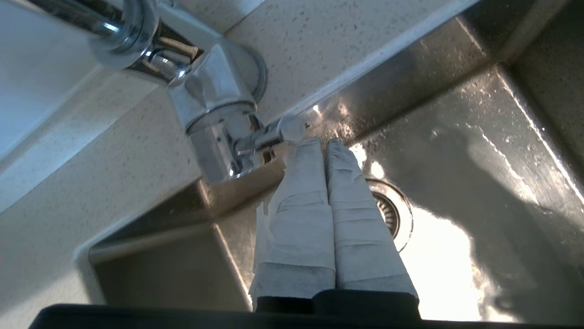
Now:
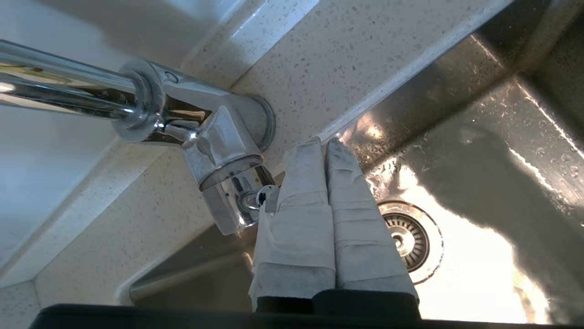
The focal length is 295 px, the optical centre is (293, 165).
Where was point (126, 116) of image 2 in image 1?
[110, 34]
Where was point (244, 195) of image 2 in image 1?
[237, 141]
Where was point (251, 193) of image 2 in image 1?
[245, 139]
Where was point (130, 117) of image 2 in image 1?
[115, 37]
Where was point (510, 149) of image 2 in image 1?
[483, 135]
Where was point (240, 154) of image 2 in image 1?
[233, 99]
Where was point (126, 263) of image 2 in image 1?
[87, 222]
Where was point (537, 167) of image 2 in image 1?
[505, 154]
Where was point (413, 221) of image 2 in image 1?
[386, 200]
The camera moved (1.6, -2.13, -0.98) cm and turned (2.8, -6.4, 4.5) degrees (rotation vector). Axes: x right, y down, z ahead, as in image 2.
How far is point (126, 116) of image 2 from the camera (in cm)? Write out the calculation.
In image 1: (110, 34)
Lens distortion: small
Without the rotation = (110, 34) rotated by (-2.8, 6.4, -4.5) degrees = (147, 70)
Shift in y = 70 - 116 = -46 px
Pixels from centre = 70 - 165 = -95 px
Depth = (focal length × move down - pixels from centre × move ahead) / shift = (295 × (-2.13) - (-95) × (-0.98)) / (-46) = (-628.35 - 93.1) / (-46) = -721.45 / (-46) = 15.7 cm
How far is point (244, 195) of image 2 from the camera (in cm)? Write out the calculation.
In image 1: (237, 141)
Lens distortion: small
Without the rotation = (237, 141) rotated by (-2.8, 6.4, -4.5) degrees = (270, 159)
Shift in y = 159 - 195 = -36 px
Pixels from centre = 159 - 165 = -6 px
Depth = (focal length × move down - pixels from centre × move ahead) / shift = (295 × (-2.13) - (-6) × (-0.98)) / (-36) = (-628.35 - 5.88) / (-36) = -634.23 / (-36) = 17.6 cm
